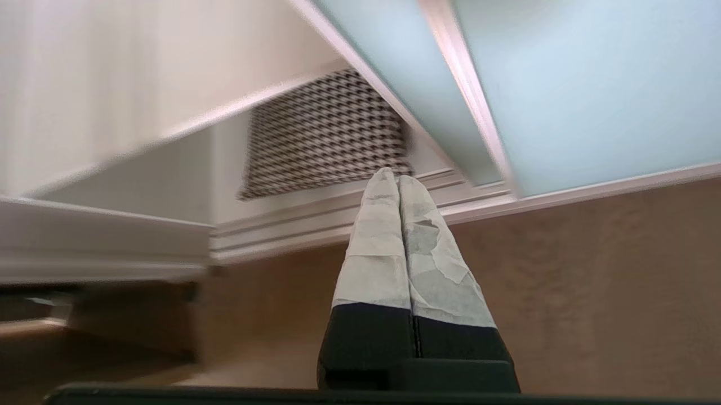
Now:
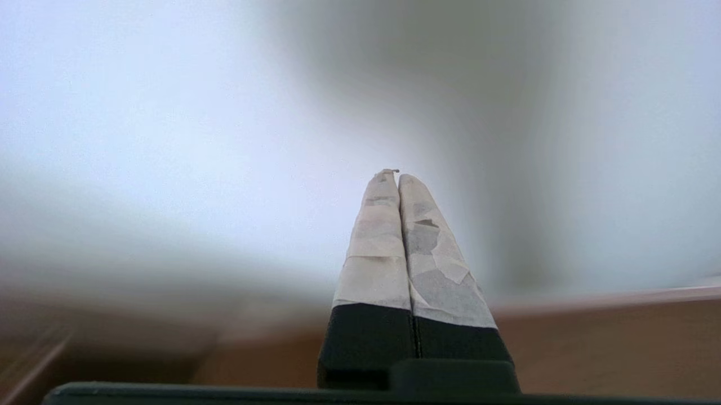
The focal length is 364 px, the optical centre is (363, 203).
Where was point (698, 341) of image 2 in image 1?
[645, 216]
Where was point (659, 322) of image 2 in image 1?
[610, 202]
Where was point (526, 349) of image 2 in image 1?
[483, 242]
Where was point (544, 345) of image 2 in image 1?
[501, 236]
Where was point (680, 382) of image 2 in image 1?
[624, 255]
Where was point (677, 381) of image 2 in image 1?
[621, 255]
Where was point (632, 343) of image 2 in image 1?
[583, 226]
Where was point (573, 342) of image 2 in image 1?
[528, 231]
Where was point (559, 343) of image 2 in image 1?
[514, 233]
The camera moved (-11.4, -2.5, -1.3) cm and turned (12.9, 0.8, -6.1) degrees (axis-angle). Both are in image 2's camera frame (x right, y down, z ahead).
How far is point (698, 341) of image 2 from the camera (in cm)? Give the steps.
In image 1: (645, 216)
Lens distortion: small
With the camera's turn undone = (645, 216) rotated by (-12.9, -0.8, 6.1) degrees = (642, 331)
Parallax in x = 642 - 698 = -56 px
Pixels from centre = 642 - 363 = 279 px
Depth = (focal length × move right - pixels from centre × move ahead) / parallax = (364 × (-11.4) - 279 × (-1.3)) / (-56) = (-4149.6 - (-362.7)) / (-56) = -3786.9 / (-56) = 67.6 cm
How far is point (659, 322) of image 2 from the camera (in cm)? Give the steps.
In image 1: (610, 202)
Lens distortion: small
With the camera's turn undone = (610, 202) rotated by (-12.9, -0.8, 6.1) degrees = (605, 312)
Parallax in x = 605 - 659 = -54 px
Pixels from centre = 605 - 363 = 242 px
Depth = (focal length × move right - pixels from centre × move ahead) / parallax = (364 × (-11.4) - 242 × (-1.3)) / (-54) = (-4149.6 - (-314.6)) / (-54) = -3835 / (-54) = 71.0 cm
